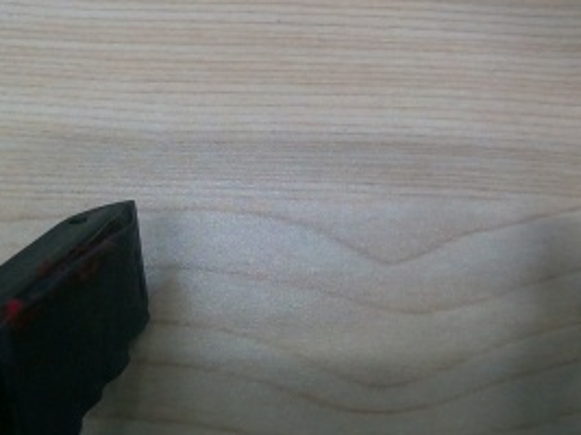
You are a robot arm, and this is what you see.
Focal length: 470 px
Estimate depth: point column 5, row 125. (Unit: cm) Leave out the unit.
15.5
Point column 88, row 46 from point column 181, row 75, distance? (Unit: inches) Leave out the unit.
1.4
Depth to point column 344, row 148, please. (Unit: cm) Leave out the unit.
15.1
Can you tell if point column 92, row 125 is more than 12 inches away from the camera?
No.
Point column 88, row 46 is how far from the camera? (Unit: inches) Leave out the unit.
6.5
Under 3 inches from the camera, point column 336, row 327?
No.
